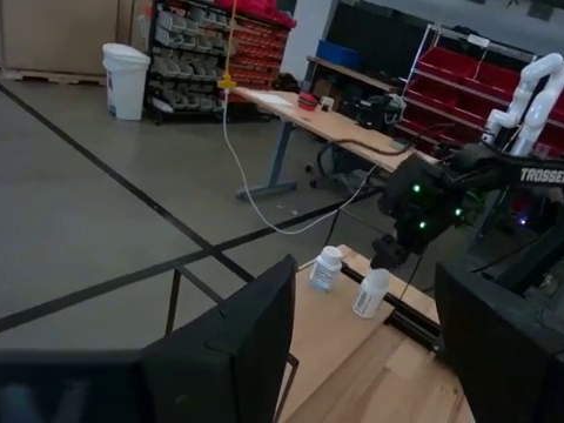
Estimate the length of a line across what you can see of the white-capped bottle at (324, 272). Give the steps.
Physical size ≈ 9.0 cm
Opposite edges: (318, 289), (334, 247)
Size in the image = sqrt((334 - 318)^2 + (289 - 247)^2) = 45 px
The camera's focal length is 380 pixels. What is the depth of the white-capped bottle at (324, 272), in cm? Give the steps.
Distance from the camera = focal length * physical size / size in the image = 380 * 9.0 / 45 = 76.0 cm
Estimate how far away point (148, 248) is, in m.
2.133
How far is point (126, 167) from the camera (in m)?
2.876
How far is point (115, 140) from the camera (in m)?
3.239
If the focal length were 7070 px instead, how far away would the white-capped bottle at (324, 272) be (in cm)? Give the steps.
Distance from the camera = focal length * physical size / size in the image = 7070 * 9.0 / 45 = 1414.0 cm
